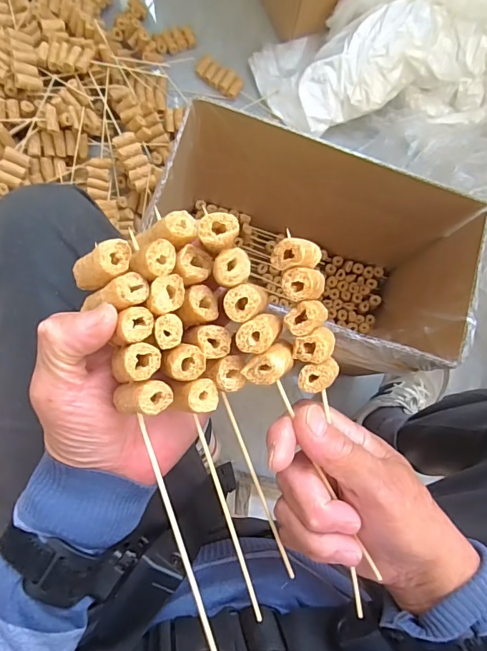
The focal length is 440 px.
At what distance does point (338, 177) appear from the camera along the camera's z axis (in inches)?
23.37

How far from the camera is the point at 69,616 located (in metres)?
0.251

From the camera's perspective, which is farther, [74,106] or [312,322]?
[74,106]

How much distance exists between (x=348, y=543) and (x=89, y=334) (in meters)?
0.178

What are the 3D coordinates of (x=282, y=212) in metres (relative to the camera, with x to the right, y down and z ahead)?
(0.062, -0.177, 0.726)

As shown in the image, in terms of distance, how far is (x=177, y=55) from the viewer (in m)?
0.852

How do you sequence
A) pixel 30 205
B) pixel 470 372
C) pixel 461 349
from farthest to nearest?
pixel 470 372 → pixel 461 349 → pixel 30 205

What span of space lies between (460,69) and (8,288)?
0.831m

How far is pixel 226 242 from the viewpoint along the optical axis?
9.03 inches

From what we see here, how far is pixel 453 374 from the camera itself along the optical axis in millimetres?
854

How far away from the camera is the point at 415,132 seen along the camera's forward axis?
822mm

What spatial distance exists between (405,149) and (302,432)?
28.79 inches

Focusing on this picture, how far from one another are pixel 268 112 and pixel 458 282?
503 mm

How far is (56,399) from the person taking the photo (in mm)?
220

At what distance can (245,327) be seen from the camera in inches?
9.02

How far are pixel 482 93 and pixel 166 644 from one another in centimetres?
94.4

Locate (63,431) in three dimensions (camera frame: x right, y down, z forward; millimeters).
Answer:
(-93, 56, 226)

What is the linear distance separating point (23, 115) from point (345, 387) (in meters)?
0.719

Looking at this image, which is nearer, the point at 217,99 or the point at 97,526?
the point at 97,526

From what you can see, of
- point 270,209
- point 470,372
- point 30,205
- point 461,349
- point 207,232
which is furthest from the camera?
point 470,372

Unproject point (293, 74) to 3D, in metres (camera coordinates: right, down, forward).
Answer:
(0.090, -0.448, 0.835)

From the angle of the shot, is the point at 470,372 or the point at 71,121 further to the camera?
the point at 470,372

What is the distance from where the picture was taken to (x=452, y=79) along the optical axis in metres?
0.811
